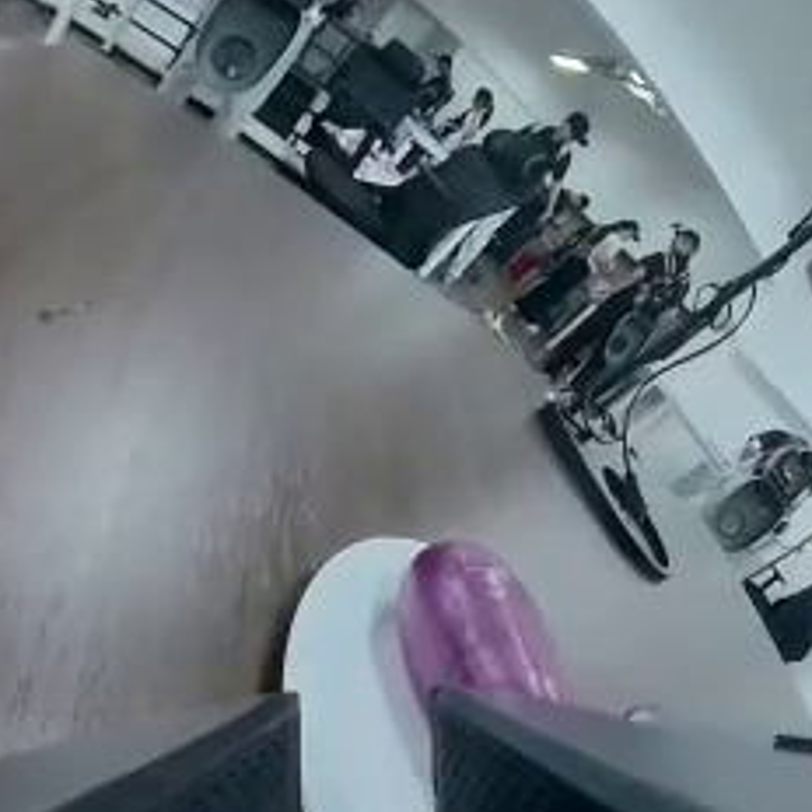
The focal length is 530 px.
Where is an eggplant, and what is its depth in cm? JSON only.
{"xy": [481, 617], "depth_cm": 16.1}
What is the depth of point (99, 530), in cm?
14.2
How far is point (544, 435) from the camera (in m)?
0.508
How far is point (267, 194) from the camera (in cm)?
42.6
